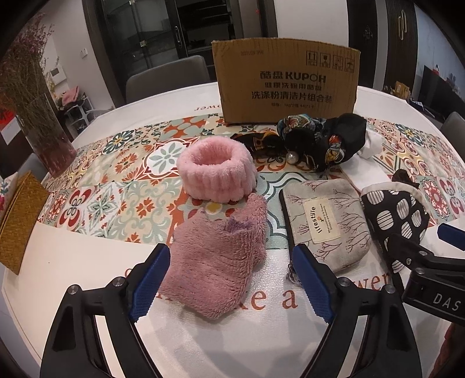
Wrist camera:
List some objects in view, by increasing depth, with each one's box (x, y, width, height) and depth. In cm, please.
- pink towel: [159, 193, 107, 126]; 12.1 cm
- gray fabric pouch: [279, 179, 92, 105]; 15.2 cm
- pink fluffy headband: [177, 136, 80, 67]; 15.9 cm
- white tissue: [357, 129, 26, 30]; 18.2 cm
- brown cardboard box: [212, 38, 148, 85]; 22.4 cm
- gray chair: [126, 56, 84, 48]; 54.6 cm

